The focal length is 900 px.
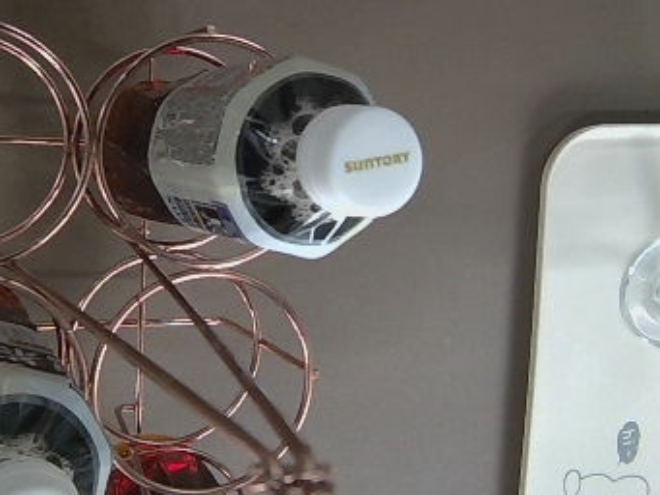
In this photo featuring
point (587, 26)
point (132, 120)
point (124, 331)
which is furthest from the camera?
point (587, 26)

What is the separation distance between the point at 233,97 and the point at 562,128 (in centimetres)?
29.1

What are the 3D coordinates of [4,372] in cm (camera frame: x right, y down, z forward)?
(-10.2, 4.0, 27.8)

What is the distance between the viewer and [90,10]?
42.9cm

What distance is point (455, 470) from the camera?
562 millimetres

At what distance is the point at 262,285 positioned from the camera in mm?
487

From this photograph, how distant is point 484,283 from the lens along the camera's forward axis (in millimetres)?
539

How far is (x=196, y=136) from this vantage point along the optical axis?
0.304 metres

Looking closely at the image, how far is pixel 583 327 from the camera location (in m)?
0.567

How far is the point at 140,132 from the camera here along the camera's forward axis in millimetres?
355

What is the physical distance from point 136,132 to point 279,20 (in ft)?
0.444

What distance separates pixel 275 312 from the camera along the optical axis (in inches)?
19.69

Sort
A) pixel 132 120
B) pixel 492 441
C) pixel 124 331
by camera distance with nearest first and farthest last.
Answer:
pixel 132 120
pixel 124 331
pixel 492 441

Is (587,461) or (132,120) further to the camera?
(587,461)

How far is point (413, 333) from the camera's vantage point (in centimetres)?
53.1

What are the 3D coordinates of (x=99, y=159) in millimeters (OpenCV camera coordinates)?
(-106, -40, 405)

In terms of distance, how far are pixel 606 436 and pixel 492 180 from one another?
7.34 inches

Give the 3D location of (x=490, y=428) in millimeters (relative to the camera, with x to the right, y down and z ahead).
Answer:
(95, 108, 563)

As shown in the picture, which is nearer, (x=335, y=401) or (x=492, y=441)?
(x=335, y=401)

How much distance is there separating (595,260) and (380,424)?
162 millimetres

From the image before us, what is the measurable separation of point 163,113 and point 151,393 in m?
0.201

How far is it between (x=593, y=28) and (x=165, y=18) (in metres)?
0.245

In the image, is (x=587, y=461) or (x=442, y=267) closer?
(x=442, y=267)
